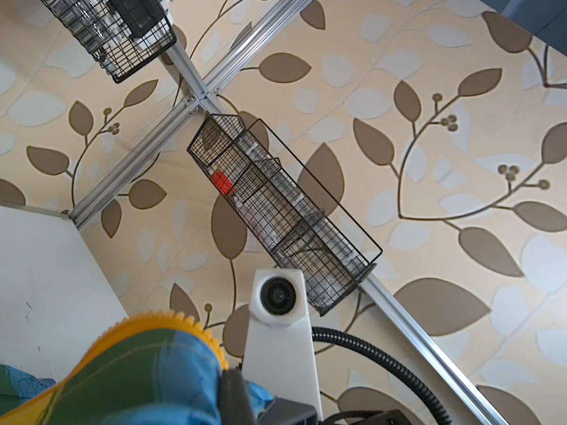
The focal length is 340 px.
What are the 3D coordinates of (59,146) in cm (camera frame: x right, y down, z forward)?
(-42.5, -11.6, 56.9)

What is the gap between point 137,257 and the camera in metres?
0.740

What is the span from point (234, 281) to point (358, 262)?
0.815ft

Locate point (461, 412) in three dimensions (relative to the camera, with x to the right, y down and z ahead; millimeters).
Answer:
(285, 309, 641)

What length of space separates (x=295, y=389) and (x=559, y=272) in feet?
2.046

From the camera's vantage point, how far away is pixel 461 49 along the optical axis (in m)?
0.737

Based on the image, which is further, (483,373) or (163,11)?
(483,373)

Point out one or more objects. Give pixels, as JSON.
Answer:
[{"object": "wire basket", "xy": [303, 233]}]

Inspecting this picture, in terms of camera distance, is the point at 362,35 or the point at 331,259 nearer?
the point at 331,259

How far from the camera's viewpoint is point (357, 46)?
0.761 meters

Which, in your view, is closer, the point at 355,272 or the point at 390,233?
the point at 355,272

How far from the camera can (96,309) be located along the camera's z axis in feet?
1.865

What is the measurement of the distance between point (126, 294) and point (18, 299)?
0.307 m

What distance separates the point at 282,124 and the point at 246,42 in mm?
197

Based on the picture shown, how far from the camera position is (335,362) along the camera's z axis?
673 millimetres

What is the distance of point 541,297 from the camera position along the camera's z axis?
65.8 centimetres

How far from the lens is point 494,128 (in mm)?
707

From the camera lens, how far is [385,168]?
2.342ft
